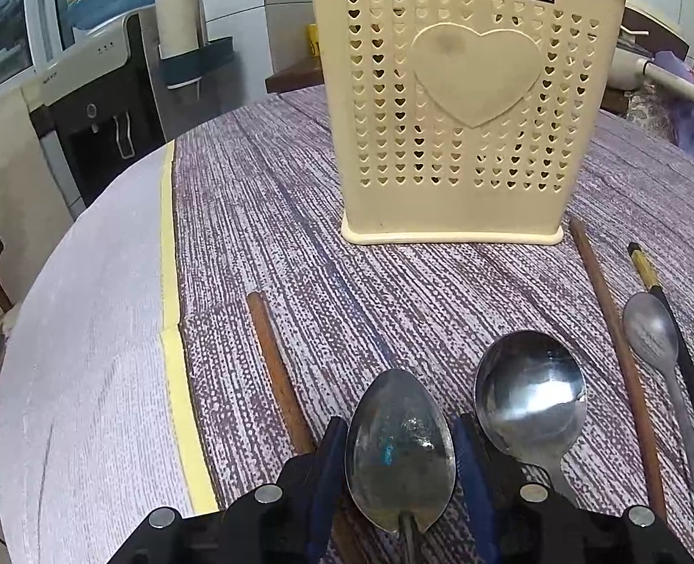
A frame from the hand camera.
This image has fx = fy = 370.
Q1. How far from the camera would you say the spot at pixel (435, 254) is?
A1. about 7.5 in

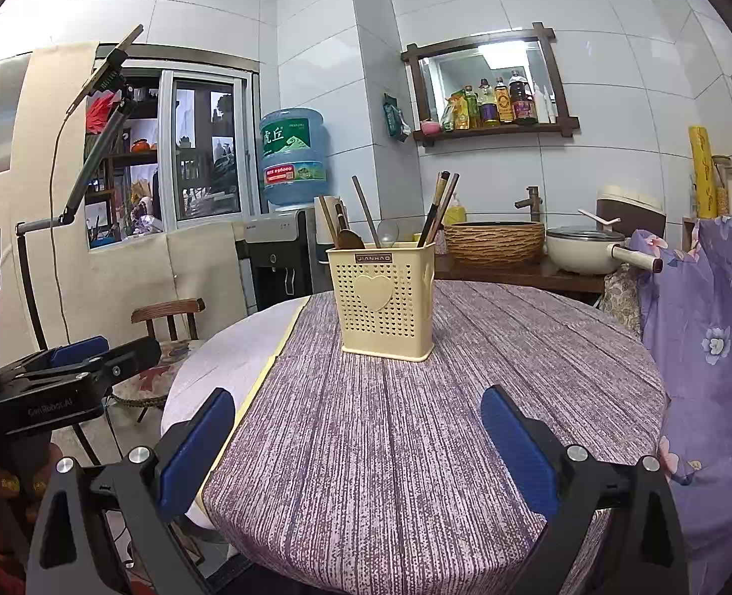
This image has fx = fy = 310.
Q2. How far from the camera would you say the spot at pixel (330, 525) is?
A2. about 6.7 in

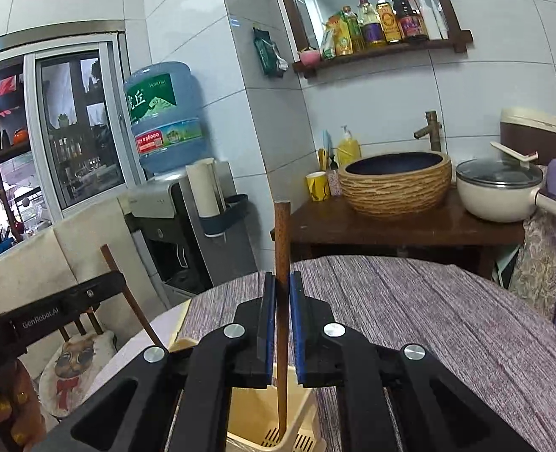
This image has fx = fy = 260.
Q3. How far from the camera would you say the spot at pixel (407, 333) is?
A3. about 13.3 in

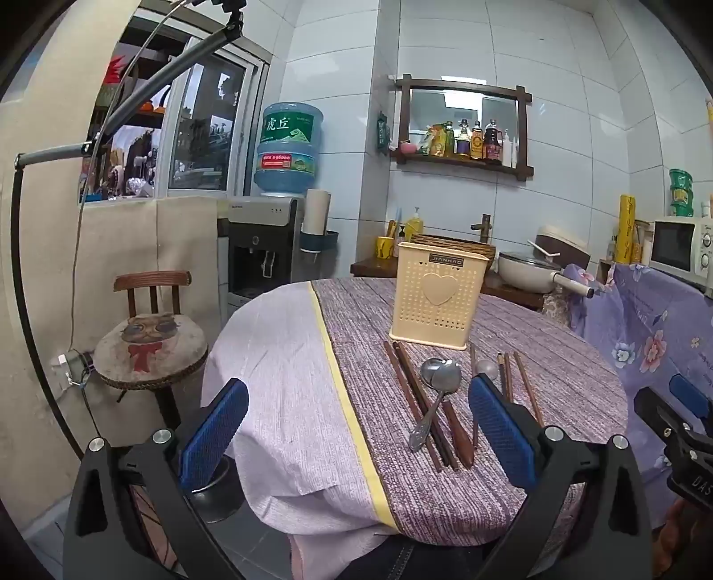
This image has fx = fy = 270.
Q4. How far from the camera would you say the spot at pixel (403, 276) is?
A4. about 16.2 in

